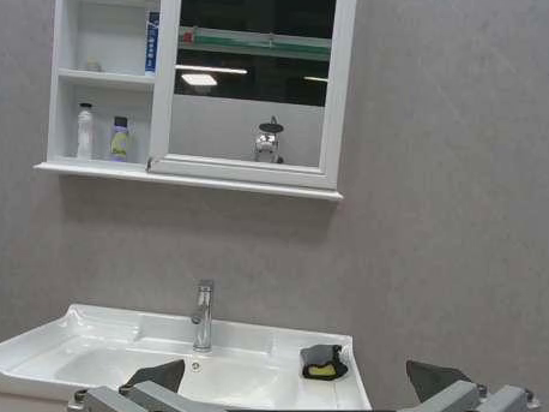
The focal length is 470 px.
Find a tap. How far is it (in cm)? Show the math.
Location: (203, 315)
Edges: (199, 351), (203, 280)
Size in pixels = √((203 - 199)² + (351 - 280)²) = 71 px
Actual size ≈ 19.3 cm
Distance = focal length × actual size / size in pixels = 470 × 19.3 / 71 = 127.8 cm
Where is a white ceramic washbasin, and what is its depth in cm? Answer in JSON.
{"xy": [94, 347], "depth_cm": 118.0}
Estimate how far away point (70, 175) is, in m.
1.30
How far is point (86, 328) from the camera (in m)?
1.28
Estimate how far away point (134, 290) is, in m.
1.32
